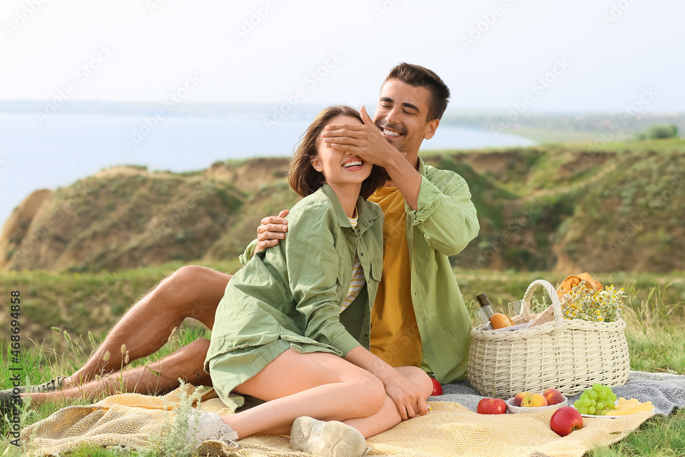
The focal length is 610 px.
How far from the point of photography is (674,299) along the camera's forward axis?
17.3 meters

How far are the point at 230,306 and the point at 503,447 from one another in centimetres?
140

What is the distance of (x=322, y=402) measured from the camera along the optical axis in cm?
261

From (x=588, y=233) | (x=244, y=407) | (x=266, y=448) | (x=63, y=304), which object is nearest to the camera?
(x=266, y=448)

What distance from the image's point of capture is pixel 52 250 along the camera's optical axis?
27.2 meters

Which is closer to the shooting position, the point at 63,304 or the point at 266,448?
the point at 266,448

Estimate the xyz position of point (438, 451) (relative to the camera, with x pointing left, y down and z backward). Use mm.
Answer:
(-416, 973, -2639)

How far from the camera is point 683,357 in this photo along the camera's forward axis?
4285 millimetres

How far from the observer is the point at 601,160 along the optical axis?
3012 centimetres

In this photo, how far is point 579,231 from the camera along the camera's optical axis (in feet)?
86.0

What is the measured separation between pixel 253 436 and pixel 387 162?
4.86 feet

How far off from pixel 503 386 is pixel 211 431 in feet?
5.87

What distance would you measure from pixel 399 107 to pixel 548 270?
2354 cm

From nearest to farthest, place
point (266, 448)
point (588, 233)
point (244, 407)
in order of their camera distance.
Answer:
point (266, 448)
point (244, 407)
point (588, 233)

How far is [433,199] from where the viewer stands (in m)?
3.23

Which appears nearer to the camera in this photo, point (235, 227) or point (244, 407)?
point (244, 407)

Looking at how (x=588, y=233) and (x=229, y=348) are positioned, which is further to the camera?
(x=588, y=233)

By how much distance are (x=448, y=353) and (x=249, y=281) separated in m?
1.49

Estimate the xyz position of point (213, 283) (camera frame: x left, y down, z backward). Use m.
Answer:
(0.72, 0.31, -3.39)

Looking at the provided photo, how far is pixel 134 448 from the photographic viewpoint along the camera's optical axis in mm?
2354

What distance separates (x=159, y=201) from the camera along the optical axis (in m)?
28.9

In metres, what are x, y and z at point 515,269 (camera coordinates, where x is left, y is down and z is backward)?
(-7.40, 1.76, -25.92)

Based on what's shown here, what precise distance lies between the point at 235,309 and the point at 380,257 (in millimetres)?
885
